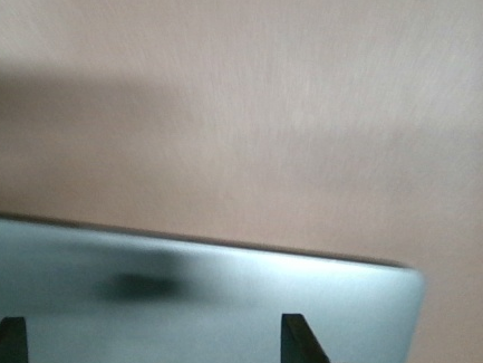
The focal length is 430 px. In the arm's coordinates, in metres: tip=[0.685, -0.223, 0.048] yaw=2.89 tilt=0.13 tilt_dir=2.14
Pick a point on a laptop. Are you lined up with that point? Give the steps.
Laptop: at (153, 328)
Where the gripper would land: (152, 269)
Gap right in the image ≈ 0.000 m
Gap up in the image ≈ -0.032 m
Image right, in the arm's axes = (cos(yaw), sin(yaw)) = (cos(2.89), sin(2.89)) = (-0.969, 0.249)
Image up, in the arm's axes = (-sin(yaw), cos(yaw)) = (-0.249, -0.969)
Move = gap right * image right + gap up * image up = 0.000 * (-0.969, 0.249) + (-0.032) * (-0.249, -0.969) = (0.008, 0.031) m
Target = tip + move = (0.685, -0.223) + (0.008, 0.031) = (0.693, -0.192) m
Distance to move = sqrt(0.008^2 + 0.031^2) = 0.032 m
Lined up (within 0.02 m)? 0.032 >= 0.02, so no
